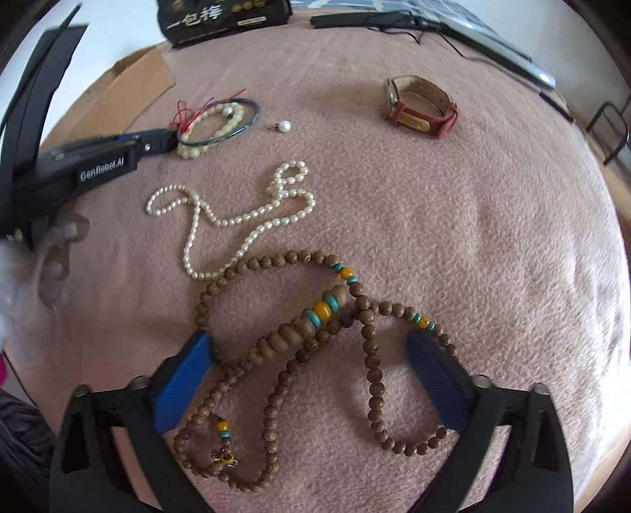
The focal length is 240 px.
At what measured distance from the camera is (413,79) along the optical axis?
12.3cm

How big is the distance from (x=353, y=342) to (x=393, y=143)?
0.345ft

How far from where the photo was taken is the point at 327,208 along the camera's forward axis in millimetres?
108

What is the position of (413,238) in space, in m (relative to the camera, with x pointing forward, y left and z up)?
(0.100, -0.045, 0.010)

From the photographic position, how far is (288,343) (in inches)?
3.37

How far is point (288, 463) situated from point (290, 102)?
0.666 feet

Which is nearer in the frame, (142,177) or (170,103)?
(142,177)

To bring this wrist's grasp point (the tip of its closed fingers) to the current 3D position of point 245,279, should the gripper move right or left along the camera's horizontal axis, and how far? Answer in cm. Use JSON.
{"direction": "left", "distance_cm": 2.9}

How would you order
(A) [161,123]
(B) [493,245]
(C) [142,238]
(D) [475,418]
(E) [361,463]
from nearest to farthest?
1. (D) [475,418]
2. (E) [361,463]
3. (B) [493,245]
4. (C) [142,238]
5. (A) [161,123]

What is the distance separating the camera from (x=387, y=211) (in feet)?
0.343

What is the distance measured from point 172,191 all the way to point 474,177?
0.173 m

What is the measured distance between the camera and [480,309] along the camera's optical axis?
3.42 inches

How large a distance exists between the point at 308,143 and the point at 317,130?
0.50 inches

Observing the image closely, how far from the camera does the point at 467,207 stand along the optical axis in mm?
101

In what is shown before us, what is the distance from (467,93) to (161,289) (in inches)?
10.20

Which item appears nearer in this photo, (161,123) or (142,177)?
(142,177)

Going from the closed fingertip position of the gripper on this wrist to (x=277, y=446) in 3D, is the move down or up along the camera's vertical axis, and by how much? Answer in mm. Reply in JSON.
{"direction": "down", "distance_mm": 39}

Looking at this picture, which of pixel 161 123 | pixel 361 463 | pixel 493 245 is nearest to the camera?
pixel 361 463

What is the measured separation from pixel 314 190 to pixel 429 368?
0.091 metres

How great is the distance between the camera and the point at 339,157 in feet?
0.383

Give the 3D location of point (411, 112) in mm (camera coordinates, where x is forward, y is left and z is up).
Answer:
(111, -58, 86)

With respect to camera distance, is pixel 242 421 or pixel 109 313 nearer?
pixel 242 421

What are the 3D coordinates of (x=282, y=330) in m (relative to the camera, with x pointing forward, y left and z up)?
(0.087, 0.011, -0.025)

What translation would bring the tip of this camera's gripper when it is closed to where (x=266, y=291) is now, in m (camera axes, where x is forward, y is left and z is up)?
(-0.030, 0.020, 0.024)

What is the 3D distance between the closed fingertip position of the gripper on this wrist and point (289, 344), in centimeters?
4.5

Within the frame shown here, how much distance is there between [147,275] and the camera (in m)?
0.107

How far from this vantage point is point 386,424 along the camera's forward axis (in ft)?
0.253
